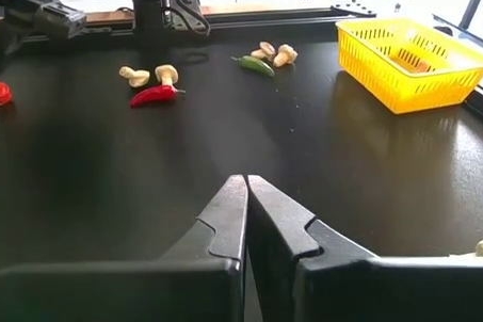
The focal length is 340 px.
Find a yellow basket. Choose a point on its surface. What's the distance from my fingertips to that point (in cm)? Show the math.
Where the fingertips would meet: pixel (251, 189), depth ≈ 10.9 cm
Yellow basket: pixel (389, 45), depth ≈ 48.2 cm
Forward = object depth - fingertip depth = 48.2 - 10.9 = 37.3 cm
Right of the fingertips ≈ 23.2 cm
Down from the fingertips ≈ -14.0 cm
Straight-line distance = √(forward² + right² + down²) = √(37.3² + 23.2² + (-14.0)²) = 46.1 cm
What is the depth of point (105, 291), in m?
0.033
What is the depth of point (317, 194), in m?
0.293
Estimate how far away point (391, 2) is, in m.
3.329
